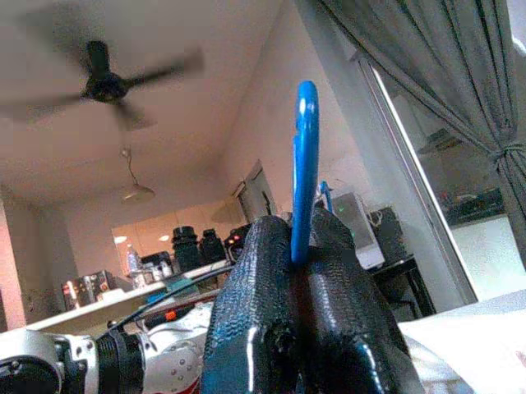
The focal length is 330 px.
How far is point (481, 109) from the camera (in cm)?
132.4
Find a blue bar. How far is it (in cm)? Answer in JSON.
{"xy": [304, 164], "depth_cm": 5.9}
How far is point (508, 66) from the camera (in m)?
1.220
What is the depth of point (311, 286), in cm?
6.5
